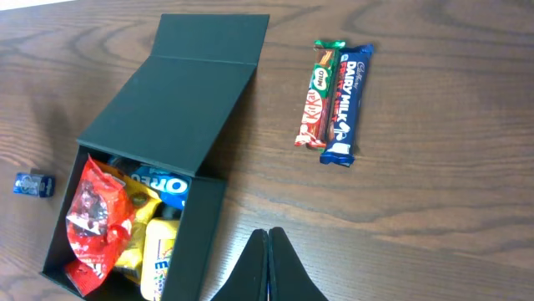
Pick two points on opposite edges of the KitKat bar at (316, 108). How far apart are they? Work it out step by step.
Physical size ≈ 13.3 cm
Endpoints: (309, 147), (329, 42)
Size in pixels = √((329 − 309)² + (147 − 42)²) = 107 px
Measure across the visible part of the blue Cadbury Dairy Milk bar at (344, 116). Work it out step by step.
Physical size ≈ 14.0 cm
Endpoints: (336, 163), (356, 47)
Size in pixels = √((356 − 336)² + (163 − 47)²) = 118 px
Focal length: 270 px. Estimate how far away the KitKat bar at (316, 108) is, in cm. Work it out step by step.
Distance from the camera = focal length × physical size ÷ size in pixels = 270 × 13.3 ÷ 107 = 33.6 cm
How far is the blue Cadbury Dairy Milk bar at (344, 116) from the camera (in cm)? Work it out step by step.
Distance from the camera = focal length × physical size ÷ size in pixels = 270 × 14.0 ÷ 118 = 32.0 cm
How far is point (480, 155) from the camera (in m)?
0.275
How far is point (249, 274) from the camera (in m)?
0.062
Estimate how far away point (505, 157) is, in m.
0.267
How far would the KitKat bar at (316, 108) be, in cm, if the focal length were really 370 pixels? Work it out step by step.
Distance from the camera = focal length × physical size ÷ size in pixels = 370 × 13.3 ÷ 107 = 46.0 cm
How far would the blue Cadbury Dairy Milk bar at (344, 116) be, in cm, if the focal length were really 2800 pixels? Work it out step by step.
Distance from the camera = focal length × physical size ÷ size in pixels = 2800 × 14.0 ÷ 118 = 332.2 cm
